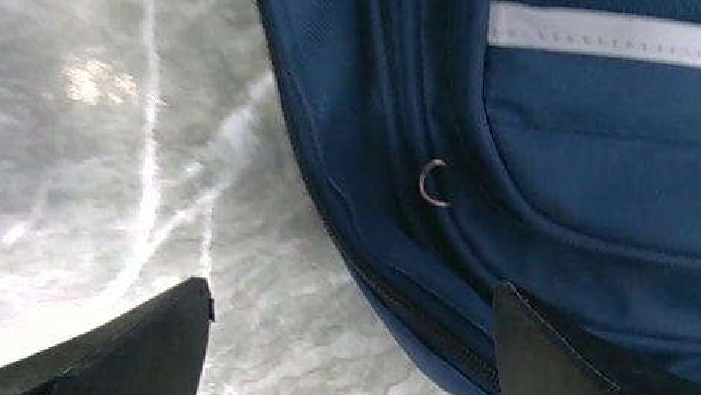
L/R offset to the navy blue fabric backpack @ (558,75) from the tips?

2.0 inches to the right

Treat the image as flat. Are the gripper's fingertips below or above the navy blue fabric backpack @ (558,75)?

below

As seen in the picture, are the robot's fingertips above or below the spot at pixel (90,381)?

above

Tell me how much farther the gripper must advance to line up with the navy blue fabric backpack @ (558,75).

1.5 inches

